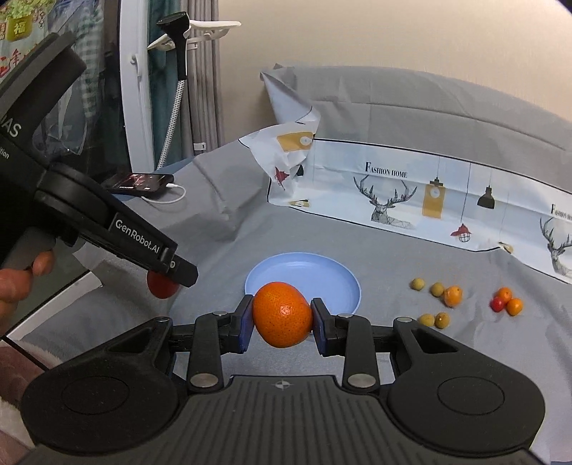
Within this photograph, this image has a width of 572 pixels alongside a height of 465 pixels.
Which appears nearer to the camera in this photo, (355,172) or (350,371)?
(350,371)

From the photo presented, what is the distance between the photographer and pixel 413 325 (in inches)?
3.35

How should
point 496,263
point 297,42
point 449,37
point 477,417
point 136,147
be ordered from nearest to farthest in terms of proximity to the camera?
point 477,417, point 496,263, point 449,37, point 297,42, point 136,147

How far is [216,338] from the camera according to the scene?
0.258 ft

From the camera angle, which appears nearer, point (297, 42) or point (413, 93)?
point (413, 93)

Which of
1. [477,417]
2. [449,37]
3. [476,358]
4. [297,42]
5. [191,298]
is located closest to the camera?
[477,417]

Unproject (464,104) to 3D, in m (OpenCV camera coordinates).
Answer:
(0.490, -0.372, 0.543)

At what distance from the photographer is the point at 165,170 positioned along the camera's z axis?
0.541 m

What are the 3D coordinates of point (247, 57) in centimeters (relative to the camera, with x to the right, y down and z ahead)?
(-15.7, -76.6, 92.7)

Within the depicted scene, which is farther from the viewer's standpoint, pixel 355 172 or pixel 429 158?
pixel 355 172

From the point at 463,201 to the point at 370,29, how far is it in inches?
25.16

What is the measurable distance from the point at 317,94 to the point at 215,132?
0.560 meters

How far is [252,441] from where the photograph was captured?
3.9 cm

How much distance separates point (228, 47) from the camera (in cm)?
93.9

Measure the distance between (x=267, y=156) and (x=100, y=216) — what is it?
2.094 feet

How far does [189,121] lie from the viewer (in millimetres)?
943

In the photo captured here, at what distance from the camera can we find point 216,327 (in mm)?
87

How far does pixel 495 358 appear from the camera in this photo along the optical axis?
11.89 inches

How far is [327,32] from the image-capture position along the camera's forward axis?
740 mm

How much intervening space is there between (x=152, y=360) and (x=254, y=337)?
1.091ft

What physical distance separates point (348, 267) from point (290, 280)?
12.7 centimetres

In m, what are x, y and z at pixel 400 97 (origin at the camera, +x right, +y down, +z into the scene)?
(0.323, -0.398, 0.625)

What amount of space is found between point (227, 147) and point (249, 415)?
0.635 m
